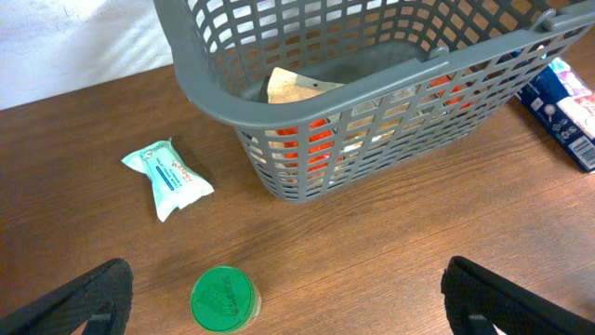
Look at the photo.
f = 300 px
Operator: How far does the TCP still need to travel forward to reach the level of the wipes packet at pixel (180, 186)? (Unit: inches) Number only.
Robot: 12.3
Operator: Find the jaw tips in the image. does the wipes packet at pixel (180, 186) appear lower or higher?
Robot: higher
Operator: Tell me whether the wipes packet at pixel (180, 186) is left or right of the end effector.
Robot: left
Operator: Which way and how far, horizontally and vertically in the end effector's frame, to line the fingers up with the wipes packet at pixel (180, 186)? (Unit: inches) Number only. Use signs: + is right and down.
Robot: [-6.8, 5.8]
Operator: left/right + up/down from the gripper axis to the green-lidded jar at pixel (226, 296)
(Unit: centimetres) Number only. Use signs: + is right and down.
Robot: [-7.5, 18.9]
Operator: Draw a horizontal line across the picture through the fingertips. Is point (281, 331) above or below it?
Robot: below
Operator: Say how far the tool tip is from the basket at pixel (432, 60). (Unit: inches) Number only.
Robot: 7.0
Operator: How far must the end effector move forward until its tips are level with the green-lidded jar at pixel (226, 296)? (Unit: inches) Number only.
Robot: 6.1
